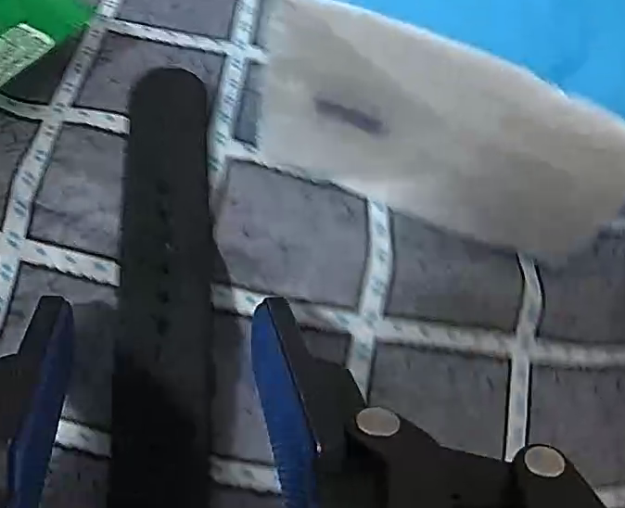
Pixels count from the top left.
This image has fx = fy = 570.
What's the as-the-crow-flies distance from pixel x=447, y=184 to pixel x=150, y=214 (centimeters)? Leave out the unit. 6.9
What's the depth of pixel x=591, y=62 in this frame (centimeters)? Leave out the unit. 10.1
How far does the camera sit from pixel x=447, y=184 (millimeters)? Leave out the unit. 129
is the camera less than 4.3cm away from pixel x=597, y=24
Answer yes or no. no
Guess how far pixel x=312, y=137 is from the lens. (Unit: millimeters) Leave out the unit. 129
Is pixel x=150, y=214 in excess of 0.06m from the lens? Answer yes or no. yes
